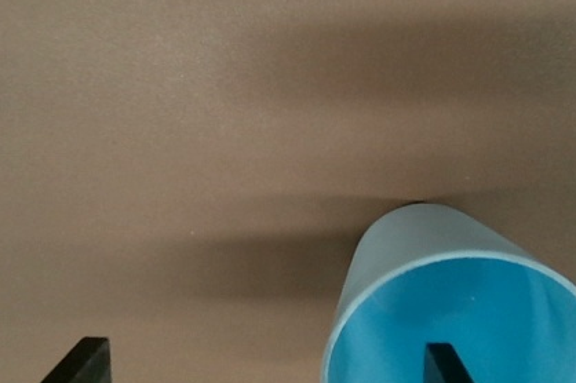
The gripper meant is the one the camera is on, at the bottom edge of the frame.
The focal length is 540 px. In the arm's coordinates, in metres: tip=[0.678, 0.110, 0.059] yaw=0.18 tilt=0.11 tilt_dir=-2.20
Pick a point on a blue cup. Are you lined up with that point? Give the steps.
Blue cup: at (433, 277)
Where the gripper would land: (290, 285)
Offset right in the image: about 0.060 m
Offset up in the image: about 0.005 m
Image right, in the arm's axes = (cos(yaw), sin(yaw)) = (cos(0.18), sin(0.18)) = (0.984, 0.179)
Image up, in the arm's axes = (-sin(yaw), cos(yaw)) = (-0.179, 0.984)
Move = offset right * image right + offset up * image up = 0.060 * (0.984, 0.179) + 0.005 * (-0.179, 0.984) = (0.058, 0.016) m
Target = tip + move = (0.678, 0.110) + (0.058, 0.016) = (0.736, 0.126) m
Length of the move = sqrt(0.058^2 + 0.016^2) = 0.060 m
Lined up (within 0.02 m)? 0.060 >= 0.02, so no
